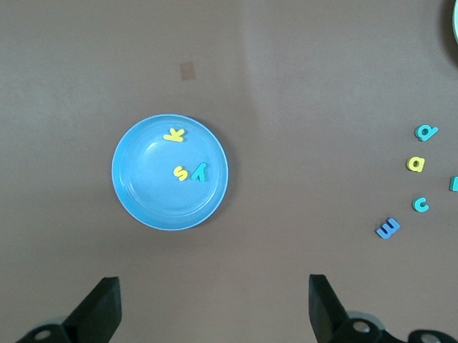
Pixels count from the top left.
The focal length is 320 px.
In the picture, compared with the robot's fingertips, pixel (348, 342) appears lower.
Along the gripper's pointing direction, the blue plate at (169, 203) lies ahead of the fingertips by 395 mm.
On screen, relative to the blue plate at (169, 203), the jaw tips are lower.
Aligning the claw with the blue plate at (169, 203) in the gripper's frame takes 109 mm left and 47 mm down.
